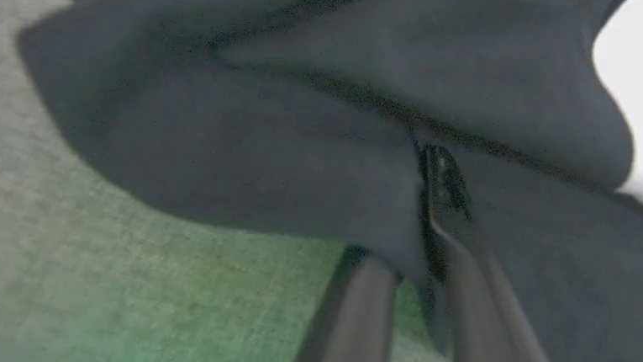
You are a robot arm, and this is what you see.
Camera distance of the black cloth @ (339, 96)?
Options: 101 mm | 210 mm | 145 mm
101 mm
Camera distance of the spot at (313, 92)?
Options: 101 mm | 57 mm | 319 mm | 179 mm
101 mm
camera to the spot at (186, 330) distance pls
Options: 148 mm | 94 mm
94 mm
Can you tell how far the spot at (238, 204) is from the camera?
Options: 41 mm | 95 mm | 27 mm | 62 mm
95 mm
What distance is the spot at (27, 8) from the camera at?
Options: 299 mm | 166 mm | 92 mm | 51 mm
92 mm
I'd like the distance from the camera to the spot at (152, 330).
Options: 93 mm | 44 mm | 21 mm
93 mm
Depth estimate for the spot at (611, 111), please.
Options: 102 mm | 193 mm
102 mm
